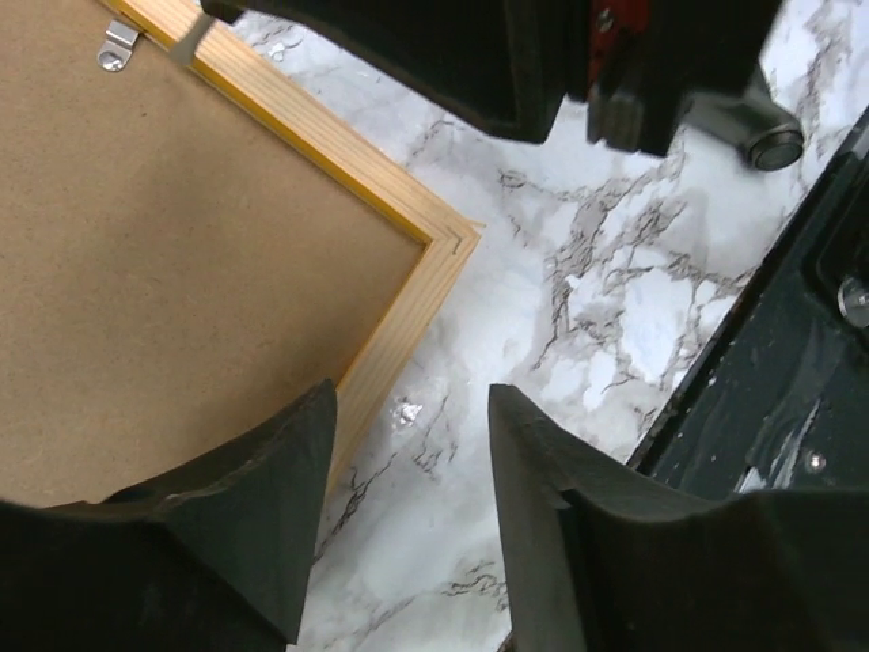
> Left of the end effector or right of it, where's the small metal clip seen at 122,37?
left
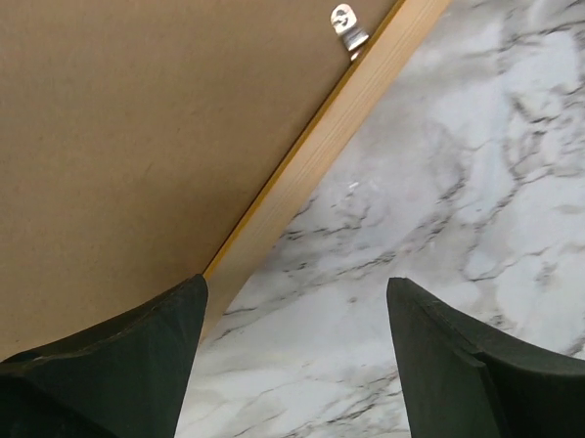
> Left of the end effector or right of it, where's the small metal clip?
right
